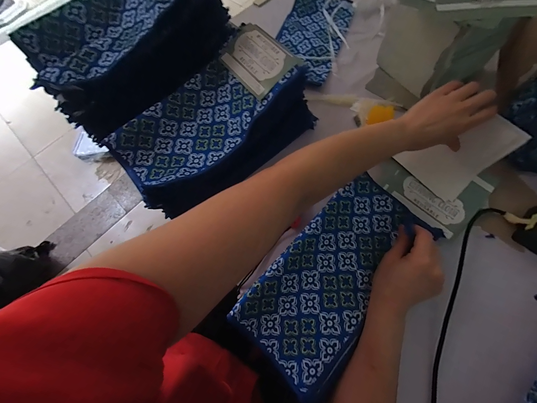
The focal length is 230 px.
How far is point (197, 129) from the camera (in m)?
0.310
